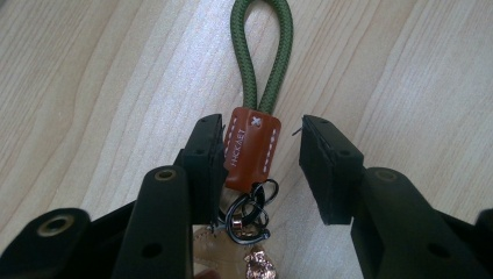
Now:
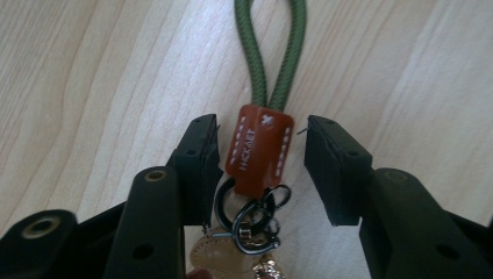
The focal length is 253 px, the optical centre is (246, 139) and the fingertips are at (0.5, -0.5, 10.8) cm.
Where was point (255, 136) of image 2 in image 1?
[245, 135]
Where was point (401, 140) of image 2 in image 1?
[379, 141]
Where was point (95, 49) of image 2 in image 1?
[107, 55]
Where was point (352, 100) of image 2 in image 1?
[335, 105]
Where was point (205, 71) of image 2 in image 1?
[204, 76]
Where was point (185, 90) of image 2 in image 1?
[186, 92]
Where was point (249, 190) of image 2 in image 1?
[239, 184]
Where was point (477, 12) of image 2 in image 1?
[440, 31]
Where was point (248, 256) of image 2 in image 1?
[240, 246]
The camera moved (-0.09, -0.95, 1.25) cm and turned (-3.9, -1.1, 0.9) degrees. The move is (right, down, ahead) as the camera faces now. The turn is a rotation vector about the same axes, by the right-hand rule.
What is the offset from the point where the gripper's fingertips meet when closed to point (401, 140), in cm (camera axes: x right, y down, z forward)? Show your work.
Match in image 1: (379, 141)
Lens distortion: small
Without the rotation = (379, 141) rotated by (3.9, 1.1, -0.9) degrees = (385, 122)
Shift in y = 122 - 140 = -18 px
Pixels from centre = 122 - 139 = -17 px
Depth = (focal length · move down - pixels from centre · move ahead) / shift = (253 · (-0.95) - (-17) · 1.25) / (-18) = (-240.35 - (-21.25)) / (-18) = -219.1 / (-18) = 12.2 cm
Right of the camera = (x - centre x) · depth / focal length = (401 - 246) · 12.2 / 253 = 7.5 cm
Down from the camera = (y - centre y) · depth / focal length = (140 - 139) · 12.2 / 253 = 0.0 cm
Offset = (right, down, depth) - fingertips = (7.5, 0.0, 12.2) - (0.5, -0.5, 10.8) = (7.0, 0.5, 1.4) cm
Between the fingers? no
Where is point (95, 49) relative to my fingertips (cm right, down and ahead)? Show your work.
Match in image 1: (107, 55)
Lens distortion: small
Without the rotation = (107, 55) rotated by (3.9, 1.1, -0.9) degrees = (108, 39)
Shift in x = 108 - 95 = 13 px
Pixels from centre = 108 - 246 = -138 px
Depth = (focal length · move right - pixels from centre · move ahead) / shift = (253 · (-0.09) - (-138) · 1.25) / 13 = (-22.77 - (-172.5)) / 13 = 149.73 / 13 = 11.5 cm
Right of the camera = (x - centre x) · depth / focal length = (95 - 246) · 11.5 / 253 = -6.9 cm
Down from the camera = (y - centre y) · depth / focal length = (49 - 139) · 11.5 / 253 = -4.1 cm
Offset = (right, down, depth) - fingertips = (-6.9, -4.1, 11.5) - (0.5, -0.5, 10.8) = (-7.4, -3.6, 0.7) cm
Between the fingers? no
